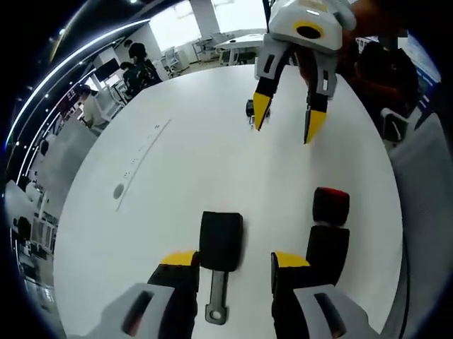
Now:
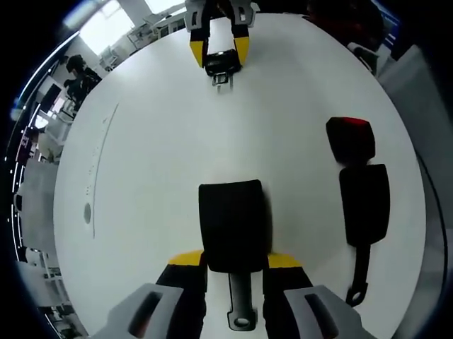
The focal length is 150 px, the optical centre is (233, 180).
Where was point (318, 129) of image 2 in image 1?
[311, 192]
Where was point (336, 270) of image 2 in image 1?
hidden
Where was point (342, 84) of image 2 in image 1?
[349, 157]
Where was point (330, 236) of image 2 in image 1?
hidden
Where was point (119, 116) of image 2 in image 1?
[172, 130]
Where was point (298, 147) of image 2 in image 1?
[291, 201]
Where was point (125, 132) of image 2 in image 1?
[174, 146]
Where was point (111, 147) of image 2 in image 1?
[158, 152]
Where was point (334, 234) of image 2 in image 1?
hidden
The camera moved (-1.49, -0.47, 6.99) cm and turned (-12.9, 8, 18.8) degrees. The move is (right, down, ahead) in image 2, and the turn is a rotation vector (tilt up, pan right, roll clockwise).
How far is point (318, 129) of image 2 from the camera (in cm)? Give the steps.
Match in image 1: (311, 192)
Lens distortion: too large to triangulate
Estimated depth: about 14.2 cm
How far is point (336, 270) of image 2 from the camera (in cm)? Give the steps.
Match in image 1: hidden, so can't triangulate
Estimated depth: about 10.6 cm
